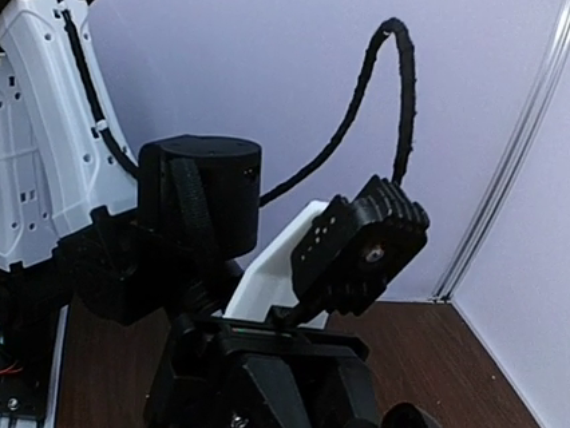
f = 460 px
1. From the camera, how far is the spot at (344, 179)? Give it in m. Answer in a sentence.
The spot at (344, 179) is at a depth of 0.721 m.
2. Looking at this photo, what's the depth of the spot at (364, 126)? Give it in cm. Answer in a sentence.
The camera is separated from the spot at (364, 126) by 68.1 cm.
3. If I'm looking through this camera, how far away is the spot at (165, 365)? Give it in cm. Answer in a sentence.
Looking through the camera, the spot at (165, 365) is about 17.3 cm away.
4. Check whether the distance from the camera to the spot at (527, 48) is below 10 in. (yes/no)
no
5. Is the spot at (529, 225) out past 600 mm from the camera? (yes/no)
yes
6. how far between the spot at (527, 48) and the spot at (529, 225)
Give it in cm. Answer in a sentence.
distance from the spot at (527, 48) to the spot at (529, 225) is roughly 31.6 cm
